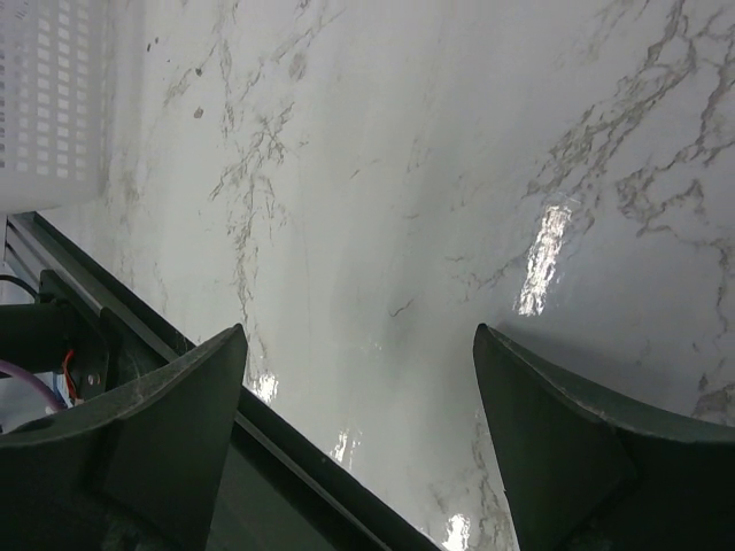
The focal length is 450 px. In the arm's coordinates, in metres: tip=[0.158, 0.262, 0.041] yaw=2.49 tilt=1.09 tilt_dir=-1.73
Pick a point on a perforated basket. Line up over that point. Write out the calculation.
Perforated basket: pixel (49, 37)
Going straight down, the gripper lands at: (413, 332)
Gap right in the image ~ -0.285 m
Gap up in the image ~ 0.204 m
Image right, in the arm's axes = (cos(yaw), sin(yaw)) = (cos(2.49), sin(2.49)) = (-0.795, 0.606)
Image up, in the arm's axes = (-sin(yaw), cos(yaw)) = (-0.606, -0.795)
Move = gap right * image right + gap up * image up = -0.285 * (-0.795, 0.606) + 0.204 * (-0.606, -0.795) = (0.103, -0.335) m
Goal = tip + move = (0.158, 0.262) + (0.103, -0.335) = (0.261, -0.073) m
Length of the move = sqrt(0.103**2 + (-0.335)**2) = 0.350 m
Lined up before moving (within 0.02 m)? 0.350 >= 0.02, so no
